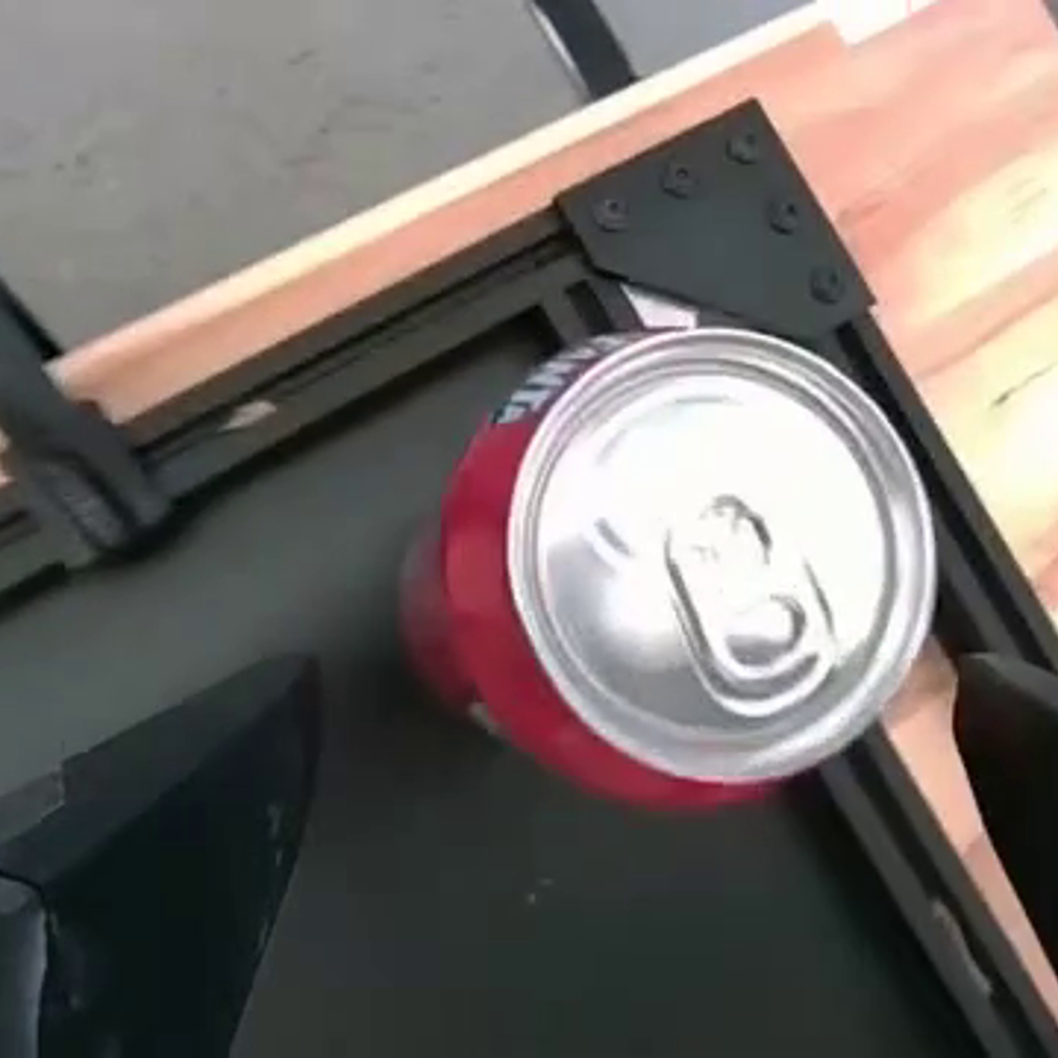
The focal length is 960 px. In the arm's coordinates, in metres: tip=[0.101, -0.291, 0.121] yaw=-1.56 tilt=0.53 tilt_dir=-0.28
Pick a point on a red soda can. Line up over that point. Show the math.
Red soda can: at (668, 574)
Where the gripper would land: (636, 695)
Offset right in the picture ≈ 0.003 m
Offset up in the picture ≈ 0.014 m
Picture right, in the arm's axes = (cos(yaw), sin(yaw)) = (cos(-1.56), sin(-1.56)) = (0.011, -1.000)
Picture up, in the arm's axes = (-sin(yaw), cos(yaw)) = (1.000, 0.011)
Move = offset right * picture right + offset up * picture up = 0.003 * (0.011, -1.000) + 0.014 * (1.000, 0.011) = (0.014, -0.003) m
New position = tip + move = (0.101, -0.291) + (0.014, -0.003) = (0.115, -0.294) m
Distance to move = sqrt(0.014^2 + (-0.003)^2) = 0.014 m
Lined up to begin with (within 0.02 m)? 0.014 < 0.02, so yes
